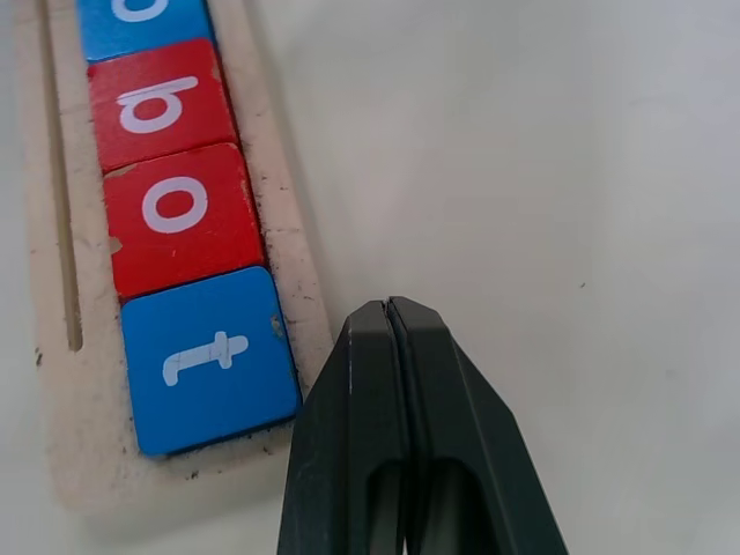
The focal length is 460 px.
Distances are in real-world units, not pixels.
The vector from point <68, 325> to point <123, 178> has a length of 3.7cm.
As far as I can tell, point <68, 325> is 10.6cm from the camera.
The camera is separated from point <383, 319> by 8.0cm.
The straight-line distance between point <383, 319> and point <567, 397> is 5.6cm.
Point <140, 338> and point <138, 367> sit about 0.7cm from each other.
